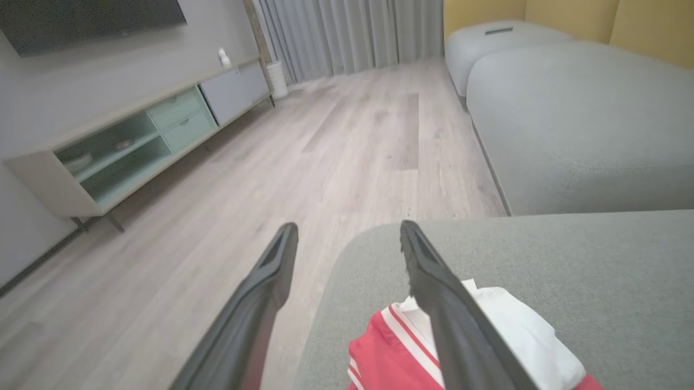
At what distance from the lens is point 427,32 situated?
311.0 cm

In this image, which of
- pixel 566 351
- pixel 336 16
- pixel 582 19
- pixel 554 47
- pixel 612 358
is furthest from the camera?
pixel 336 16

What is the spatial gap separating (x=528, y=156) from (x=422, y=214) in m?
0.42

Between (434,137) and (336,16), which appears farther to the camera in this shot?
(336,16)

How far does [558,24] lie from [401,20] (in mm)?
1986

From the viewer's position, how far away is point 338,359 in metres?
0.28

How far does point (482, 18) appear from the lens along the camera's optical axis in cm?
220.7

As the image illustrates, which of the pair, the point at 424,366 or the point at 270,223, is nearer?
the point at 424,366

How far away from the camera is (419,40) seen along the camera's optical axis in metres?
3.18

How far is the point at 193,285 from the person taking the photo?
961mm

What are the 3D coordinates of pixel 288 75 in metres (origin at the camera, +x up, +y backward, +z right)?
(1.861, -3.730, -0.824)

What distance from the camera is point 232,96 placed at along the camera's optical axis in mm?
2193

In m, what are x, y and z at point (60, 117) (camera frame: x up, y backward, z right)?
(0.497, -1.382, -1.592)

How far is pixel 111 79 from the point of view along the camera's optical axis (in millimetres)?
1642

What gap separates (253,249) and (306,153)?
2.730 feet

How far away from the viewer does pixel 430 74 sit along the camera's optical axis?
258.5cm

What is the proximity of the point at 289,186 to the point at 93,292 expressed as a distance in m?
0.95

